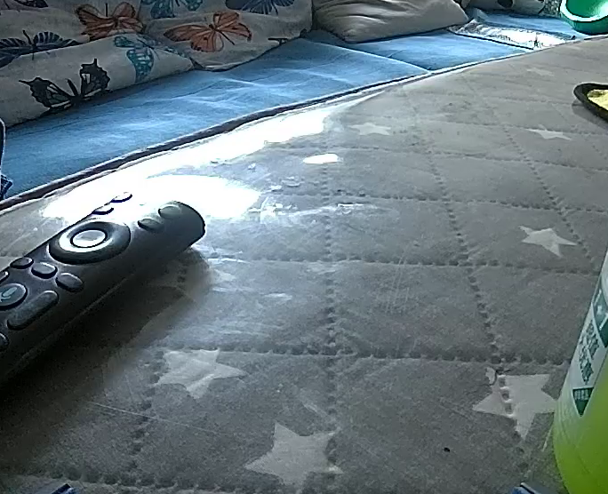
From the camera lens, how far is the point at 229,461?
0.162 m

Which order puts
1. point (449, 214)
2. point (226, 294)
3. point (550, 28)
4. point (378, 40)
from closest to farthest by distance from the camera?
point (226, 294)
point (449, 214)
point (378, 40)
point (550, 28)

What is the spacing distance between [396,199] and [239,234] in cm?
7.3

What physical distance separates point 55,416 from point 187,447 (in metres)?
0.041

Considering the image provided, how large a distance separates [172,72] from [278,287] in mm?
1386

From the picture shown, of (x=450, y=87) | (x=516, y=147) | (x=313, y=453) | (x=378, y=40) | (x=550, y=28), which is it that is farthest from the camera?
(x=550, y=28)

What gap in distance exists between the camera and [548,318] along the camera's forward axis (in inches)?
8.52

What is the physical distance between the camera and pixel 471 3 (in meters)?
2.348

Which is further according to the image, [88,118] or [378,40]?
[378,40]

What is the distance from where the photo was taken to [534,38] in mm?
2036

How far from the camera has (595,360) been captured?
0.137 m

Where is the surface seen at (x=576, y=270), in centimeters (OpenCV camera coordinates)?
(10.6, 0.7, 24.3)

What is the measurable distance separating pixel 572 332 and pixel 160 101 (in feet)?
4.065

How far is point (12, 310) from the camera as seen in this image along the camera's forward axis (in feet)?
0.615

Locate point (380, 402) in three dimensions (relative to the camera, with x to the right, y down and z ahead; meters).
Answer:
(0.022, 0.044, 0.181)

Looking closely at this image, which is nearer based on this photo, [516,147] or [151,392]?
[151,392]

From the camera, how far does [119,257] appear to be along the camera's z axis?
0.216 metres

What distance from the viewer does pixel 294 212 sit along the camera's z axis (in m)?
0.275

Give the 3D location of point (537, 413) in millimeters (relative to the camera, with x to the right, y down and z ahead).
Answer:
(67, 47, 177)

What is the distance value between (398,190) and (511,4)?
7.717 feet

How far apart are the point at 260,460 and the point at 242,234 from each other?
11.6 centimetres

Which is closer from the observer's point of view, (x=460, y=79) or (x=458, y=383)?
(x=458, y=383)

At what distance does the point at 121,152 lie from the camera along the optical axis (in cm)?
109.3
